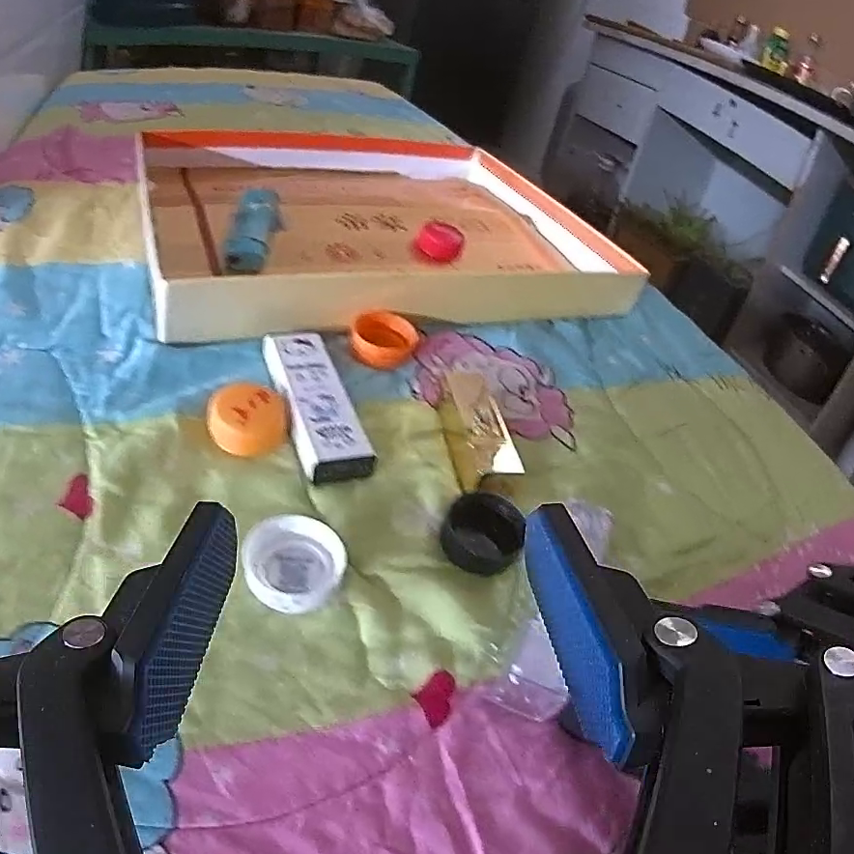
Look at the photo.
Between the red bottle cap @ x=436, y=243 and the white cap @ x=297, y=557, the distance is 9 in.
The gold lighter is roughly 1 in across.
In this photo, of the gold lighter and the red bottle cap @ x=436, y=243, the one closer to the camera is the gold lighter.
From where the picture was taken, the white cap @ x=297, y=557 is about 7 in away.
